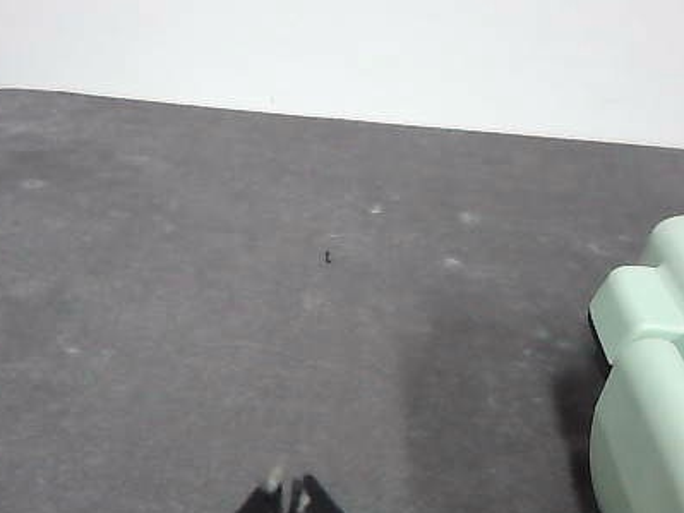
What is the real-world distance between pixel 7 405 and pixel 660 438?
251mm

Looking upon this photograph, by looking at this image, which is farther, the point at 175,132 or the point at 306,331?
the point at 175,132

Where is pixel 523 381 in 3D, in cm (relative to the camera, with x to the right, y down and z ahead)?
(8.6, 6.0, 37.3)

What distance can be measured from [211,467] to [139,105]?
1.556ft

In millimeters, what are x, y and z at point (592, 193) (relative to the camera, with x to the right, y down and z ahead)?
(185, -46, 599)

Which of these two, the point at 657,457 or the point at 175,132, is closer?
the point at 657,457

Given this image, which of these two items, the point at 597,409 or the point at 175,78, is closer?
the point at 597,409

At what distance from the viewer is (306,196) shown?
0.55 metres

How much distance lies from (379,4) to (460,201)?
20.6 centimetres

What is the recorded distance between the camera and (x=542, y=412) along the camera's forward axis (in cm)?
35.2

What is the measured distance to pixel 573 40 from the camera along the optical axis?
0.68 m

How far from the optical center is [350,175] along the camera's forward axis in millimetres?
590

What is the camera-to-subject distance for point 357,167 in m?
0.61

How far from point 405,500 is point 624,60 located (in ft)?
1.70

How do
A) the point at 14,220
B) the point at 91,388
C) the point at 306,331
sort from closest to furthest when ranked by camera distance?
1. the point at 91,388
2. the point at 306,331
3. the point at 14,220

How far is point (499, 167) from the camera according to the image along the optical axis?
632 mm

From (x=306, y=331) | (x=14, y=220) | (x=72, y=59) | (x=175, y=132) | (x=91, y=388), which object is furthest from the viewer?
(x=72, y=59)

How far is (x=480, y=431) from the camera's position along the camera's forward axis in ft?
1.10

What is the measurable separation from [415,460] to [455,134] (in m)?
0.43

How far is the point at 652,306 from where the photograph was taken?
28.7 centimetres

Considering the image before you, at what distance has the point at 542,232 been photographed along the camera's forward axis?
0.53 m

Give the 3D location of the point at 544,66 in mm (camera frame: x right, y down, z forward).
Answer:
(171, -161, 694)

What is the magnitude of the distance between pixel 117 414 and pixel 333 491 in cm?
9.9
